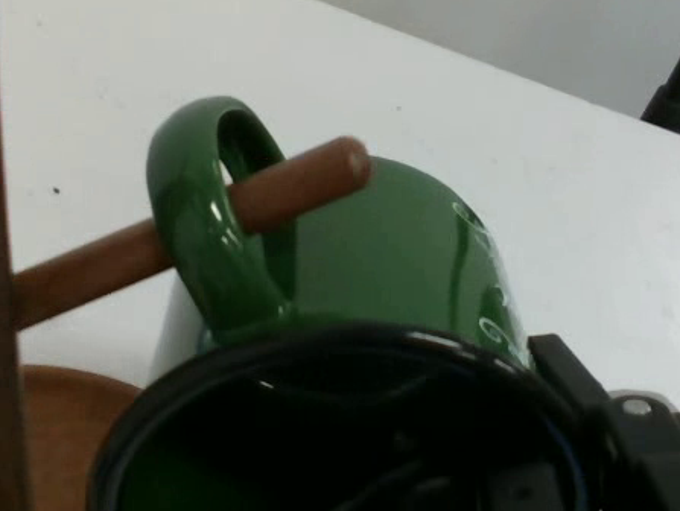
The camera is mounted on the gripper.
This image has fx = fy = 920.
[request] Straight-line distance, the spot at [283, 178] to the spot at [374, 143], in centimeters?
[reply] around 28.7 centimetres
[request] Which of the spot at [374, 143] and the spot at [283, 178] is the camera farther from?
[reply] the spot at [374, 143]
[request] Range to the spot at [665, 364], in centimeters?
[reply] around 37.1 centimetres
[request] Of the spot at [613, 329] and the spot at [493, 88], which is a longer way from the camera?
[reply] the spot at [493, 88]
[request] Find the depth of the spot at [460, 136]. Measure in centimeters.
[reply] around 44.8 centimetres
